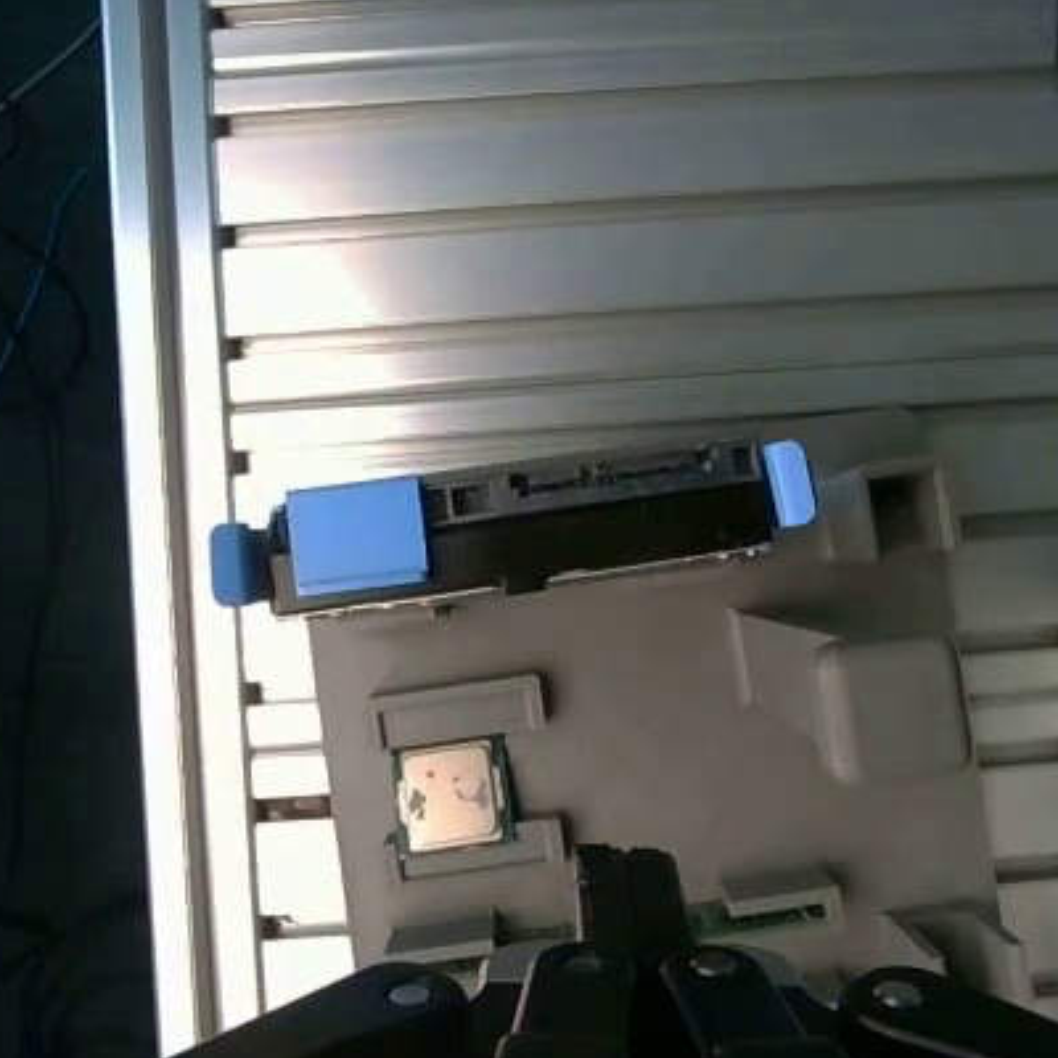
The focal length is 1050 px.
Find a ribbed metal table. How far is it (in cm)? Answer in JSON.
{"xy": [633, 189], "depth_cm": 36.9}
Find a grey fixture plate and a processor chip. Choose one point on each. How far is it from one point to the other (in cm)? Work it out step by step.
Grey fixture plate: at (686, 747), depth ≈ 35.2 cm
Processor chip: at (450, 794), depth ≈ 34.1 cm
Offset across the image ≈ 7.9 cm
Depth offset = 35.2 - 34.1 = 1.1 cm
Distance = sqrt(offset across the image^2 + depth offset^2) = sqrt(7.9^2 + 1.1^2) = 8.0 cm
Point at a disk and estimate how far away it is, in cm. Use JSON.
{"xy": [514, 514], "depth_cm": 20.7}
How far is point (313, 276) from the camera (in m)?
0.366
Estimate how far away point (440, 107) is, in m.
0.370
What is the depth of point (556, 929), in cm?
34.6
